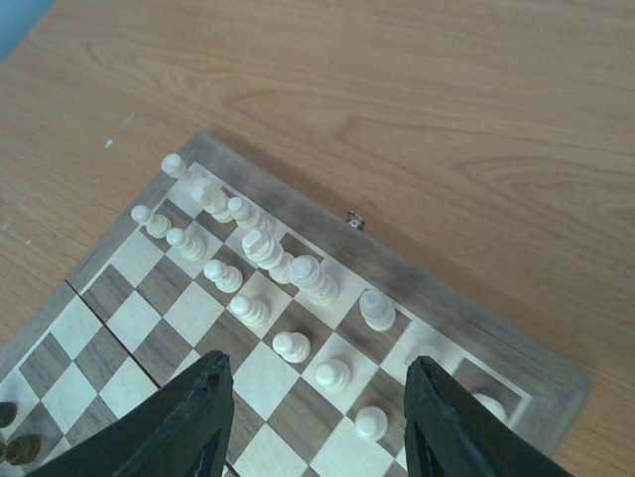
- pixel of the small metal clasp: (354, 221)
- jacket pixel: No jacket in view.
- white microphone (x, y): No white microphone in this image.
